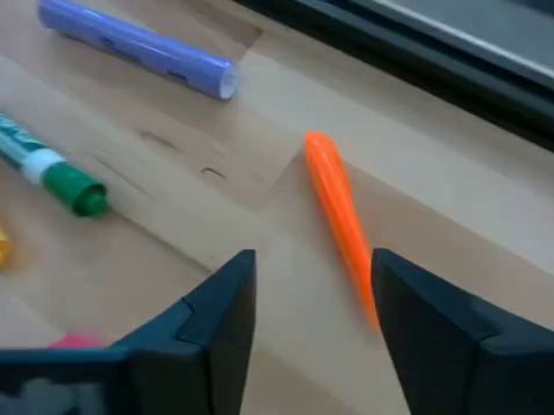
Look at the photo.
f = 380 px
In this photo, the way the purple marker @ (137, 46) must go, left or right, to reach the orange marker @ (336, 225) is right.
In image terms, the vertical direction the purple marker @ (137, 46) must move to reach the orange marker @ (336, 225) is down.
